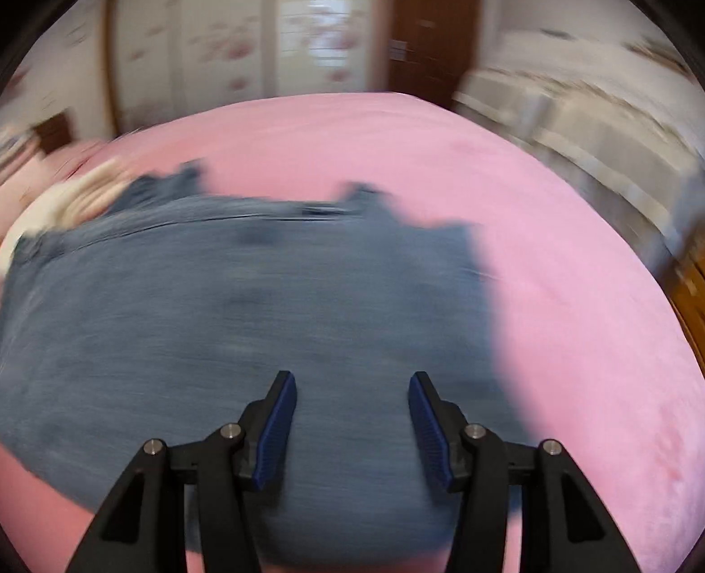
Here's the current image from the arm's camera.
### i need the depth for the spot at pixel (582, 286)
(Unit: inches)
Roughly 7.2 in.

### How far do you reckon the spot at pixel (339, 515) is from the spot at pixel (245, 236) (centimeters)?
It comes to 20.2 cm.

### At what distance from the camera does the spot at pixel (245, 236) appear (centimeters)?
Roughly 21.1 cm.

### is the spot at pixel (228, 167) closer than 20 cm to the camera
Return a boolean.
false

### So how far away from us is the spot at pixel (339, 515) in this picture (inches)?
3.2 in.

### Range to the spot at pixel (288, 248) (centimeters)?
20.1 cm from the camera.

